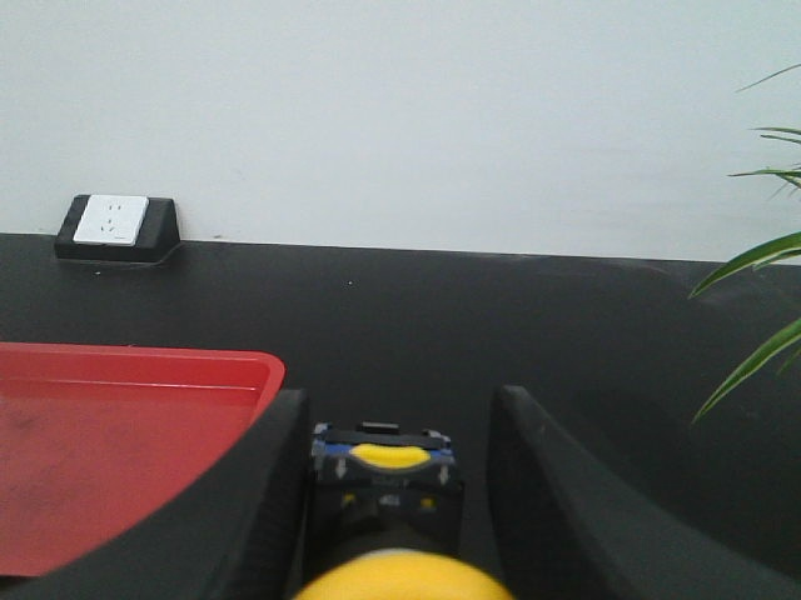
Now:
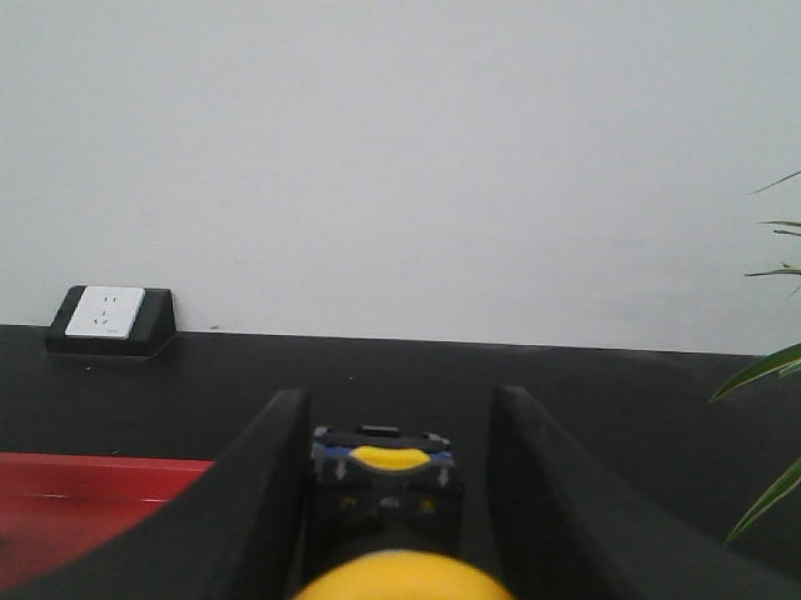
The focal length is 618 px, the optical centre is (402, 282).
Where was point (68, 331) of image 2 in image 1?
[76, 238]
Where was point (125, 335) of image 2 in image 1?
[132, 242]
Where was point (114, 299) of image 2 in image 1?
[119, 207]
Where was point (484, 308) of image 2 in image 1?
[479, 217]
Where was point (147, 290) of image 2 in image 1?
[150, 199]
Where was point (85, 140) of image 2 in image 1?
[82, 47]
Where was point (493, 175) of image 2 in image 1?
[490, 83]
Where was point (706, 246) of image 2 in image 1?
[696, 156]
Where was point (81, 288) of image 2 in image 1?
[86, 196]
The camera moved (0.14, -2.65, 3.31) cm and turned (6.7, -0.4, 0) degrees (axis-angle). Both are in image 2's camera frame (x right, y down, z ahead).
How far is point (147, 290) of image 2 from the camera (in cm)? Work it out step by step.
Match in image 1: (150, 199)
Lens distortion: small
With the camera's turn undone = (150, 199) rotated by (-6.7, 0.4, 0) degrees = (157, 272)
Shift in y = 272 - 290 = -18 px
Pixels from centre = 272 - 282 = -10 px
Depth = (focal length × move down - pixels from centre × move ahead) / shift = (618 × (-2.65) - (-10) × 3.31) / (-18) = (-1637.7 - (-33.1)) / (-18) = -1604.6 / (-18) = 89.1 cm
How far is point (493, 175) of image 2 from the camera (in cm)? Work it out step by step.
Match in image 1: (490, 83)
Lens distortion: small
With the camera's turn undone = (490, 83) rotated by (-6.7, 0.4, 0) degrees = (492, 160)
Shift in y = 160 - 175 = -15 px
Pixels from centre = 160 - 282 = -122 px
Depth = (focal length × move down - pixels from centre × move ahead) / shift = (618 × (-2.65) - (-122) × 3.31) / (-15) = (-1637.7 - (-403.82)) / (-15) = -1233.88 / (-15) = 82.3 cm
